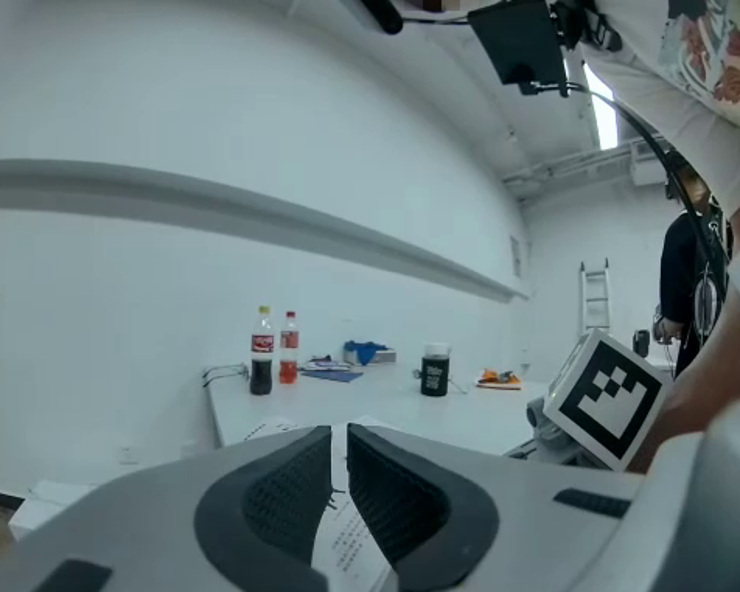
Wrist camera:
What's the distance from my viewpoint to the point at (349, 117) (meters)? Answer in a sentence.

The point at (349, 117) sits 1.36 m from the camera.

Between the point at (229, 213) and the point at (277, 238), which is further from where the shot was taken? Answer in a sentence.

Of the point at (277, 238) and the point at (229, 213), the more remote from the camera is the point at (277, 238).

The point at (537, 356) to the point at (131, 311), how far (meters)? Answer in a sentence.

The actual distance between the point at (537, 356) and the point at (131, 311) is close to 4.66 m.

